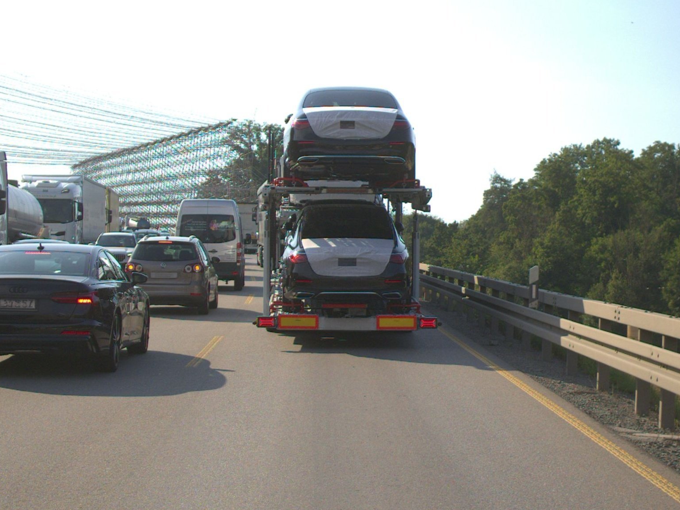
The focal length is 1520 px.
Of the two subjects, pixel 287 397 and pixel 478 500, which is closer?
pixel 478 500

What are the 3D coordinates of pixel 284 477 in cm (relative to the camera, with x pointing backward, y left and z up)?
(-969, 35, -141)

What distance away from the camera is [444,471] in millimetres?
10094

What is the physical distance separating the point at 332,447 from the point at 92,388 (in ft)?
16.4

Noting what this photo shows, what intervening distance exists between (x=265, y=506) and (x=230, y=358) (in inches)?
427

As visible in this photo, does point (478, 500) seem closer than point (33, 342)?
Yes

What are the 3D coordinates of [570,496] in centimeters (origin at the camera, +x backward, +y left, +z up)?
(-918, -139, -145)

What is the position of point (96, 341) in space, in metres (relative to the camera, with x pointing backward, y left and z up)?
(-16.07, 2.56, -0.91)

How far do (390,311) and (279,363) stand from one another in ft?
11.6

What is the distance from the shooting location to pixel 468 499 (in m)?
9.14

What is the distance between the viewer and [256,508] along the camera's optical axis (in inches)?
343

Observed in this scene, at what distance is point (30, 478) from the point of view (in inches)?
380

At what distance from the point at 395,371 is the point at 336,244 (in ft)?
11.9

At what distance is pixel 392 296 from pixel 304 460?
405 inches

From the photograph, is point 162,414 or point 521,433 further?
point 162,414

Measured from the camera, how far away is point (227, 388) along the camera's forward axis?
51.4ft

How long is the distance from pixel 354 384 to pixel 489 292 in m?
10.4

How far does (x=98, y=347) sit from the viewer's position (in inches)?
631

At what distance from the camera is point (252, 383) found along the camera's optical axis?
16.3m

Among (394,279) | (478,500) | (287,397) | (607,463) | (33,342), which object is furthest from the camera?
(394,279)

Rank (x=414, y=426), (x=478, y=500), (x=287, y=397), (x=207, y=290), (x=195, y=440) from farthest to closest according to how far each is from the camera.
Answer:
1. (x=207, y=290)
2. (x=287, y=397)
3. (x=414, y=426)
4. (x=195, y=440)
5. (x=478, y=500)

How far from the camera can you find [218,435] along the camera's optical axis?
11.8m

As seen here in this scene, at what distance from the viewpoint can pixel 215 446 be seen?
440 inches
